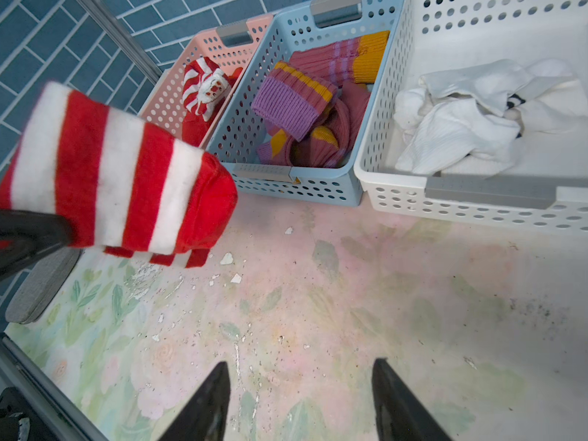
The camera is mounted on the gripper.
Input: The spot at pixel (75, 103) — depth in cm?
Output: It's 12.7 cm away.
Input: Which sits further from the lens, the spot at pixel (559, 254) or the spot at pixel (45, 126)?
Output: the spot at pixel (559, 254)
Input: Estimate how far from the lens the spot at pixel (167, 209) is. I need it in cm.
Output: I'd say 15.6 cm.
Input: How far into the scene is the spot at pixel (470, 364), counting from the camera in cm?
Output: 21.3 cm, roughly.
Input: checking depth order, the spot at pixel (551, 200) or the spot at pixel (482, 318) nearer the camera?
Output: The spot at pixel (551, 200).
